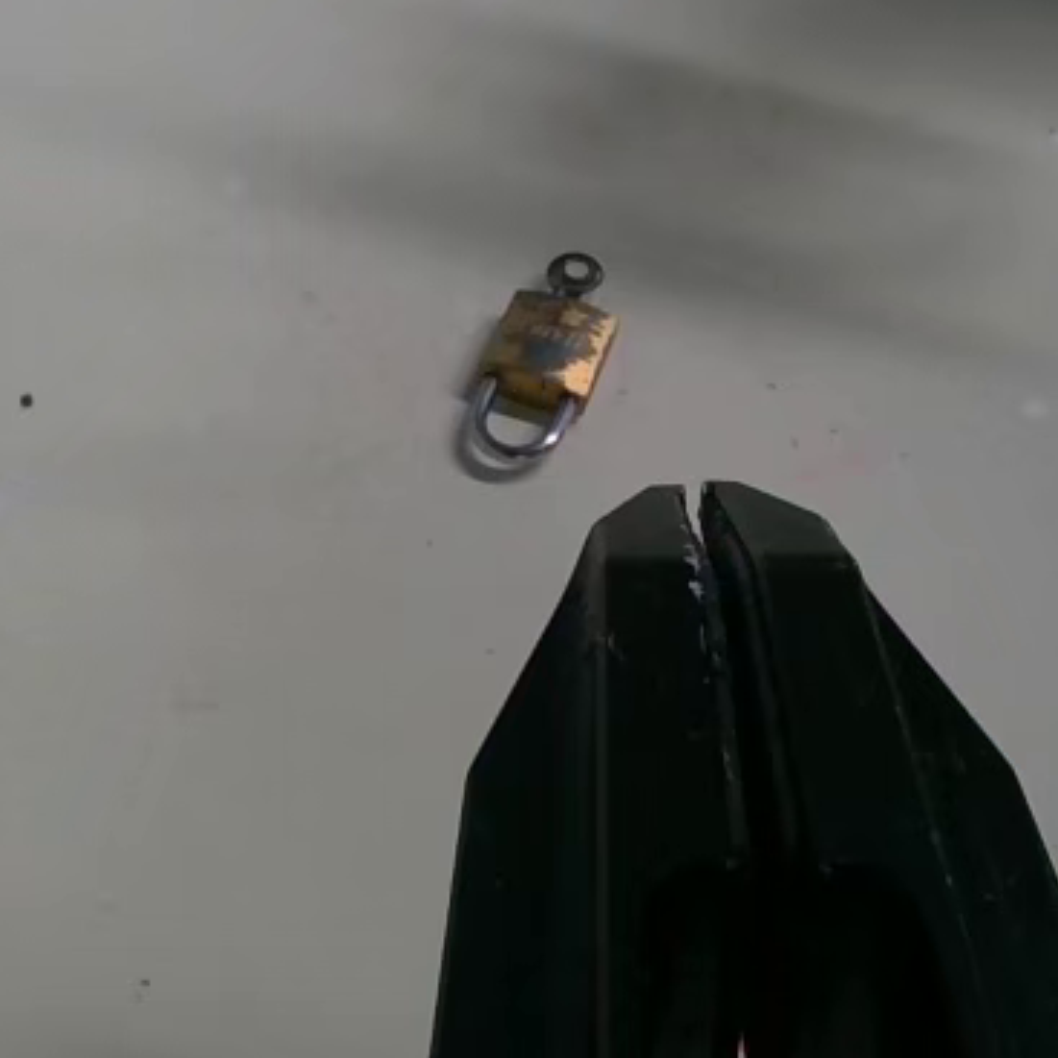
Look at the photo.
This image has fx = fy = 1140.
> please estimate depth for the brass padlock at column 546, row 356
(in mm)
223
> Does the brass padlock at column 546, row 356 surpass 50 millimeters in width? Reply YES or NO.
NO.
